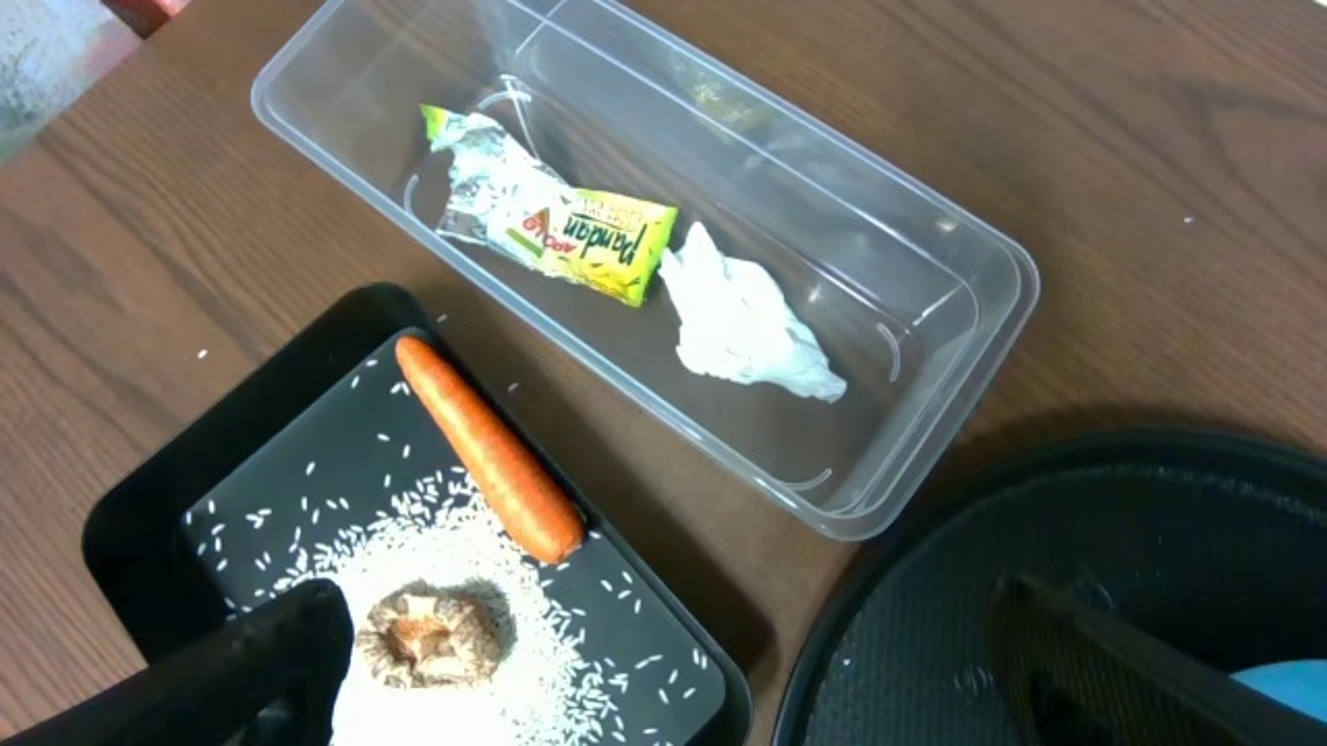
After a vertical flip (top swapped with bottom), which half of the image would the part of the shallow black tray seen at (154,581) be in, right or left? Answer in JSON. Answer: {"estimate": "left"}
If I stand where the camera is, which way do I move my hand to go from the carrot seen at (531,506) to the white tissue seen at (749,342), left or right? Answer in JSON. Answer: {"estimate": "right"}
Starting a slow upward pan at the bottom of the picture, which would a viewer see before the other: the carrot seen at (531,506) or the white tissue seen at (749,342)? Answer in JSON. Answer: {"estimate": "the carrot"}
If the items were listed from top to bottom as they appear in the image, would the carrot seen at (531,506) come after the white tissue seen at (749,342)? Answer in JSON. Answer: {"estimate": "yes"}
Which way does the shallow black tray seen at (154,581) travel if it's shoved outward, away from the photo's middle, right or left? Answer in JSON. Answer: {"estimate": "left"}
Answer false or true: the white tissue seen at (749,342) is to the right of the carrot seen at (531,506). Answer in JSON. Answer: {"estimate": "true"}
